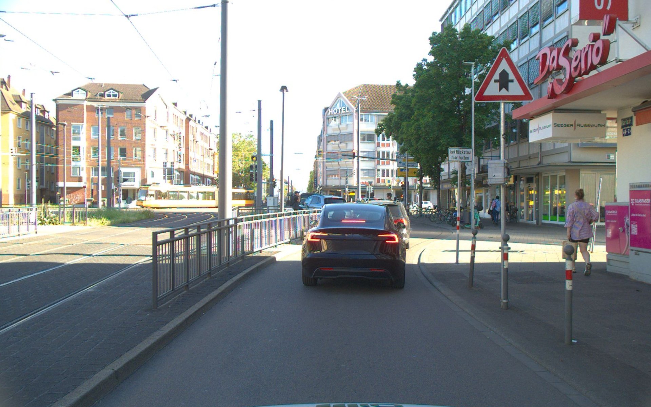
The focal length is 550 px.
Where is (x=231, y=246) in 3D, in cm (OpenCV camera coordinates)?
(-205, 90, 1132)

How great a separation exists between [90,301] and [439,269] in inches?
282

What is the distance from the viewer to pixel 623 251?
1095cm

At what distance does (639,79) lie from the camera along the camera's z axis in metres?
9.02

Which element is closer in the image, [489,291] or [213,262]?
[489,291]

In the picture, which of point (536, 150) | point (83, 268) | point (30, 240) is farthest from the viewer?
point (536, 150)

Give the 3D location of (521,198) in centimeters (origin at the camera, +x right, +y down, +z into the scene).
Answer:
(1261, -12, 3622)

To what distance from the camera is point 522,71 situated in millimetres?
7723

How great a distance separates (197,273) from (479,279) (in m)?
5.16

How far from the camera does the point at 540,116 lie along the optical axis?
12.6 m

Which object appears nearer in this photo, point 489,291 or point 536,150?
point 489,291

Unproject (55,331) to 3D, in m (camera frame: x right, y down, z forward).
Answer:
(-2.96, 1.34, 5.89)

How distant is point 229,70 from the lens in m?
13.5

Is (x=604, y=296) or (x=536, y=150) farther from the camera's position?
(x=536, y=150)

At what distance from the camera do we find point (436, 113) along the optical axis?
3193 cm

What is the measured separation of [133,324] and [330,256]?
365cm

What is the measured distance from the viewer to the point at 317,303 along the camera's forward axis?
26.7ft

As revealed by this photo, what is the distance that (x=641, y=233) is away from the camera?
10.1 m

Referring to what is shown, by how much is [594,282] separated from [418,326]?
15.6 ft

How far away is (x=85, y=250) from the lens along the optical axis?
14534 mm

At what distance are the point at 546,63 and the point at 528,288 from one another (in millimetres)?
4773

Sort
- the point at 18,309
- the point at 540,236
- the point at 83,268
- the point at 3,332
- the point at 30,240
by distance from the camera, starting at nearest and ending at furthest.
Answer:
the point at 3,332, the point at 18,309, the point at 83,268, the point at 30,240, the point at 540,236

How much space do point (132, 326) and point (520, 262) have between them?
9.67m
